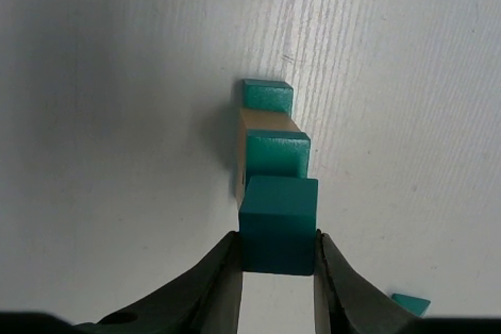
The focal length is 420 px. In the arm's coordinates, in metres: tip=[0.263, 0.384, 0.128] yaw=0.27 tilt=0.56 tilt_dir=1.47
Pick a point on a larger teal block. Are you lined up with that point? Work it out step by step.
Larger teal block: at (273, 153)
Spot straight below the gripper: (279, 240)
Offset right in the image ≈ 0.002 m
Offset up in the image ≈ 0.026 m
Image right, in the arm's axes = (cos(yaw), sin(yaw)) = (cos(0.27), sin(0.27)) = (0.964, 0.267)
Image up, in the arm's axes = (-sin(yaw), cos(yaw)) = (-0.267, 0.964)
Move = offset right × image right + offset up × image up = 0.002 × (0.964, 0.267) + 0.026 × (-0.267, 0.964) = (-0.005, 0.026) m
Goal = tip + move = (0.263, 0.384) + (-0.005, 0.026) = (0.258, 0.410) m
Length of the move = √((-0.005)² + 0.026²) = 0.026 m
Lined up (within 0.02 m)? 0.026 ≥ 0.02, so no
